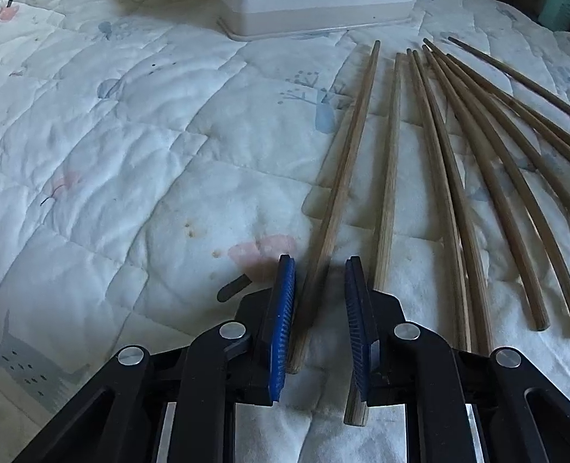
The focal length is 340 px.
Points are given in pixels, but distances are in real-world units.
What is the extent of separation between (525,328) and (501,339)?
0.01m

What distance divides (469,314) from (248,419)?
0.09 metres

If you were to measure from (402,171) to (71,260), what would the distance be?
162 millimetres

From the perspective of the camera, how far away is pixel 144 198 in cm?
14.4

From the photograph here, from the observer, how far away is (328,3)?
0.22 meters

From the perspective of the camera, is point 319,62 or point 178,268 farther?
point 319,62

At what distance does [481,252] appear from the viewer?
0.14 metres

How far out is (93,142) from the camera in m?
0.16

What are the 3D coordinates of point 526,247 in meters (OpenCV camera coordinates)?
(0.118, 0.012, 0.136)

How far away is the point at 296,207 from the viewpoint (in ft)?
0.48

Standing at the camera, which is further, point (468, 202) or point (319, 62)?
point (319, 62)

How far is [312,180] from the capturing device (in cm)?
15.4

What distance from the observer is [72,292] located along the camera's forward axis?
0.386 ft

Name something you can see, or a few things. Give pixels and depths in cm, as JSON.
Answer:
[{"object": "quilted white mat", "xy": [100, 157], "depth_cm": 15.7}]

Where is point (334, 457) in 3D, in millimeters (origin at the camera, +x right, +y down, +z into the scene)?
(14, 76, 93)

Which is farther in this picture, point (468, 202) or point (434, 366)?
point (468, 202)

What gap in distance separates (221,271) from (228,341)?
0.05 metres

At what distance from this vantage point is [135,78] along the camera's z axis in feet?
0.64
